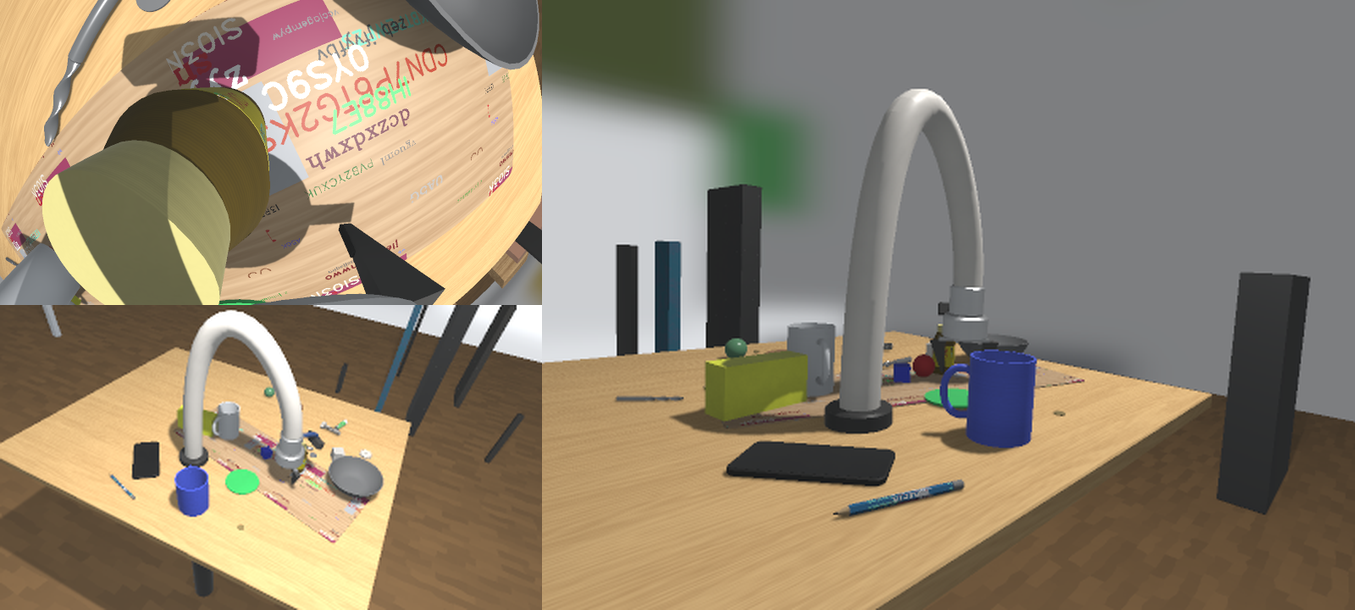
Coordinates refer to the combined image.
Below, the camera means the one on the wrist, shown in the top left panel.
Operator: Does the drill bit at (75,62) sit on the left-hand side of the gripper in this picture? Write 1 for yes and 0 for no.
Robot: 1
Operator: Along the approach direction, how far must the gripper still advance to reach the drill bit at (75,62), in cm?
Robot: 0.9 centimetres
